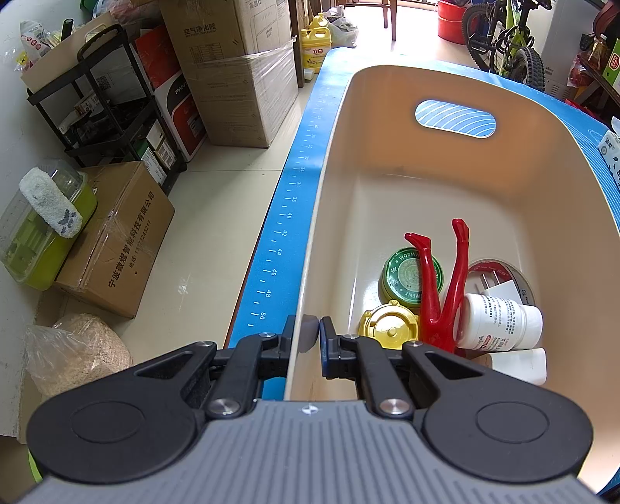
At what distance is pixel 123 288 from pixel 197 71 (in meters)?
0.666

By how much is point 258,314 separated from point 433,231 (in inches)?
6.53

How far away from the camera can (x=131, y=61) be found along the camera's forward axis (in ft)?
1.838

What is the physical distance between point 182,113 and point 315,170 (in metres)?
0.808

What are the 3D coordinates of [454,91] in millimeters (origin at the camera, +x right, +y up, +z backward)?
(122, 136, -196)

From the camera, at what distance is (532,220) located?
0.711 feet

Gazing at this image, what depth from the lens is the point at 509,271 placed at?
0.203m

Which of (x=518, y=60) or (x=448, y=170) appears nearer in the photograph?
(x=448, y=170)

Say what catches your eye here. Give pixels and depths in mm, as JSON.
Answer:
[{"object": "bin", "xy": [458, 171], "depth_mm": 256}]

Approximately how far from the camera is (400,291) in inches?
8.06

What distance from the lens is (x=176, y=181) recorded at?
942mm

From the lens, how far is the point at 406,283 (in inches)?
8.17

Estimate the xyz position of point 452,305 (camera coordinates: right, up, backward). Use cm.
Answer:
(9.6, -3.6, -17.6)

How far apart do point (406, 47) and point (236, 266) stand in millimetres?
1635

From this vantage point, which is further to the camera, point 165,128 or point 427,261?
point 165,128

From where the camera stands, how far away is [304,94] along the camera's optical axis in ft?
3.742

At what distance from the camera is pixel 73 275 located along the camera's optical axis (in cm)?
51.7

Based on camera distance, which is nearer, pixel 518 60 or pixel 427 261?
pixel 427 261
